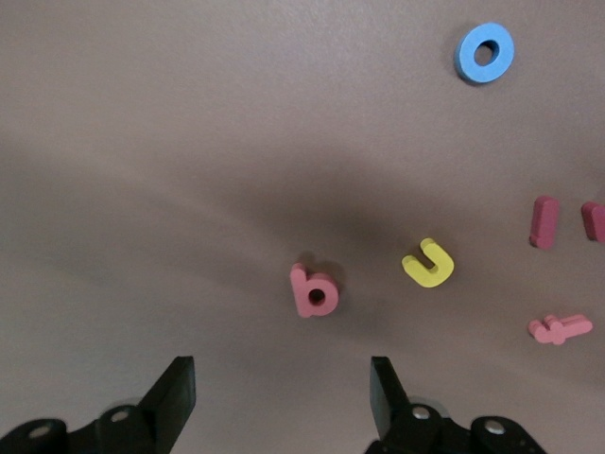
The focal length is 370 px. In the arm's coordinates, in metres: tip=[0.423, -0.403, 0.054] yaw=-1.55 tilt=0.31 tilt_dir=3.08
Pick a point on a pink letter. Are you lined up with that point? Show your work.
Pink letter: pixel (313, 290)
Spot straight below the gripper: (290, 298)
Gap right in the image ~ 0.014 m
Gap up in the image ~ 0.005 m
Image right, in the arm's axes = (cos(yaw), sin(yaw)) = (cos(-1.55), sin(-1.55)) = (0.021, -1.000)
Image up, in the arm's axes = (-sin(yaw), cos(yaw)) = (1.000, 0.021)
Move = gap right * image right + gap up * image up = 0.014 * (0.021, -1.000) + 0.005 * (1.000, 0.021) = (0.005, -0.014) m
Goal = tip + move = (0.423, -0.403) + (0.005, -0.014) = (0.428, -0.417) m
Length of the move = sqrt(0.005**2 + (-0.014)**2) = 0.015 m
Lined up (within 0.02 m)? 0.015 < 0.02, so yes
